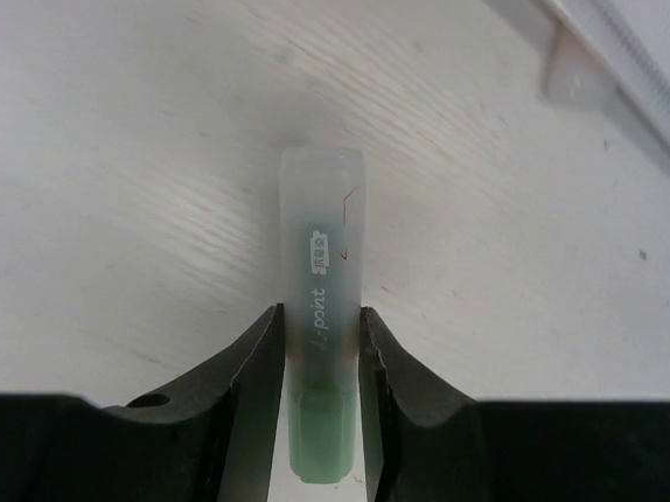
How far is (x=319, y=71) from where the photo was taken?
162 mm

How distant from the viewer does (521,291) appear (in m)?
0.190

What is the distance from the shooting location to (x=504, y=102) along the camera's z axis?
6.65 inches

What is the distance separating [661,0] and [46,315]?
0.242m

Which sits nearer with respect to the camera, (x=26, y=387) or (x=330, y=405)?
(x=330, y=405)

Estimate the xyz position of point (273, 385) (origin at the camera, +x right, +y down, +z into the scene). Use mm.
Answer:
(-15, 33, 111)

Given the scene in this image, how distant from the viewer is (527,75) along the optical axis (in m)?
0.167

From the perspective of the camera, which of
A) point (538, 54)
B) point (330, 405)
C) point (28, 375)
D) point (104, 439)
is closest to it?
point (104, 439)

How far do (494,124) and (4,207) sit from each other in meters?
0.182

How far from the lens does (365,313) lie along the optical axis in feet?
0.439

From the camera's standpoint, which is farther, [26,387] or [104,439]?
[26,387]

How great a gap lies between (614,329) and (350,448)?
131 mm

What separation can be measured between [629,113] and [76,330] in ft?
0.760

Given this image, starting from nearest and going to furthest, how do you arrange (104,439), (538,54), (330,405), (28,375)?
(104,439) < (330,405) < (538,54) < (28,375)

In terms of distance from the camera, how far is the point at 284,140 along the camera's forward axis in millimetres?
167

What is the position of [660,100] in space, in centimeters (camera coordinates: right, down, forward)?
(11.1, -5.1, 15.4)

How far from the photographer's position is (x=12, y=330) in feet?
0.589

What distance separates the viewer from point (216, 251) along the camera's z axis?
17.7cm

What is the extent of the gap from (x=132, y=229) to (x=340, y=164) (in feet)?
0.307

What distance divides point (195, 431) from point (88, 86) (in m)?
0.145

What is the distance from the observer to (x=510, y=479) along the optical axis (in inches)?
1.16

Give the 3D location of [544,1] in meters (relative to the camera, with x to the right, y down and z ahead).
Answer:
(0.073, -0.087, 0.160)
